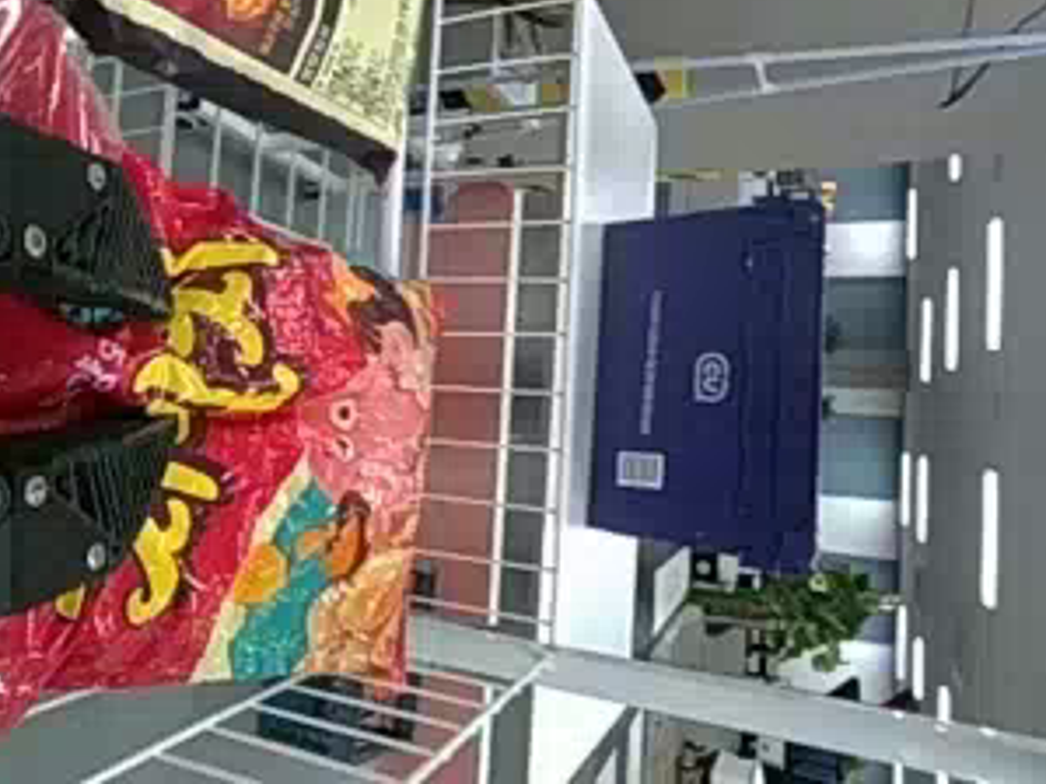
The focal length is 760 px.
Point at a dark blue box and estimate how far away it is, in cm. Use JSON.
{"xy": [711, 274], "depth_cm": 114.5}
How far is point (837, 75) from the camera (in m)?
1.785
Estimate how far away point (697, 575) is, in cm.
828.4
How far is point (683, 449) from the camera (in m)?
1.134
